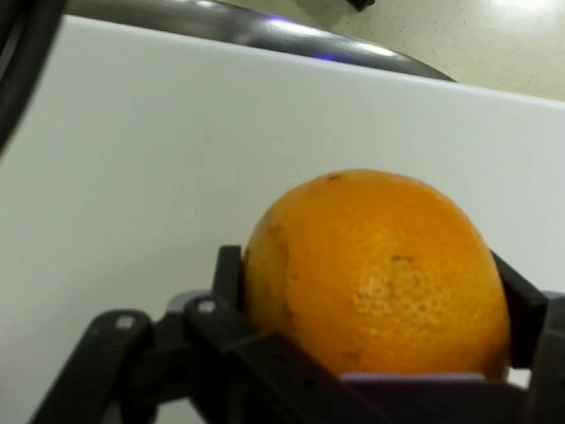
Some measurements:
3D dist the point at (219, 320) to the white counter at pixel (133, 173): 119 millimeters.
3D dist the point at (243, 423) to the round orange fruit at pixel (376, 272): 47 millimeters.
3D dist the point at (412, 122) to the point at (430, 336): 126 millimeters.
